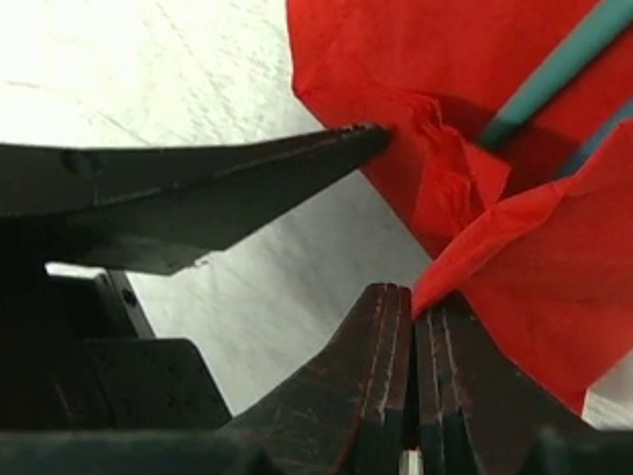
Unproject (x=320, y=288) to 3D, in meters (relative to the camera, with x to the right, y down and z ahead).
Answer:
(0.002, 0.017, 0.271)

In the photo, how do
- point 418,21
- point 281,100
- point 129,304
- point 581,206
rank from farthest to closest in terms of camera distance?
1. point 281,100
2. point 129,304
3. point 418,21
4. point 581,206

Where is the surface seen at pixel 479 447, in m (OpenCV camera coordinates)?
(0.015, 0.019, 0.072)

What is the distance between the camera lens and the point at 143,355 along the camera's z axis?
0.706 feet

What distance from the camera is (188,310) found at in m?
0.332

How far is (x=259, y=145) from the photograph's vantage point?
0.661 ft

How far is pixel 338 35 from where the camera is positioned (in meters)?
0.230

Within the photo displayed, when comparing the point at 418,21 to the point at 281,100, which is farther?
the point at 281,100

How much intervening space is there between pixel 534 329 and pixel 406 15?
90 millimetres

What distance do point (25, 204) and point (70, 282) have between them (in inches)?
2.43

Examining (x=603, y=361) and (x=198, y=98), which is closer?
(x=603, y=361)

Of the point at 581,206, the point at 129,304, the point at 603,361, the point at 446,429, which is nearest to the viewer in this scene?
the point at 446,429

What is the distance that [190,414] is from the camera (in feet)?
0.715

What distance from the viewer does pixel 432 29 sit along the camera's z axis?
20.6 centimetres

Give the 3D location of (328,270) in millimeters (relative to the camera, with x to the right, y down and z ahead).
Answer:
(5, 10, 265)

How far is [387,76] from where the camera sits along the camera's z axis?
222 mm

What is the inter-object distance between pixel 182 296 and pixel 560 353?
0.608ft

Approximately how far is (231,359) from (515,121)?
169 mm

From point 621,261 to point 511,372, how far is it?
0.074 metres

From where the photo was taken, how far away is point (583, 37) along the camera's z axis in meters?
0.175

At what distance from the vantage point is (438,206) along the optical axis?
0.706 feet

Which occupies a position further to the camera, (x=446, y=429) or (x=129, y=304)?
(x=129, y=304)
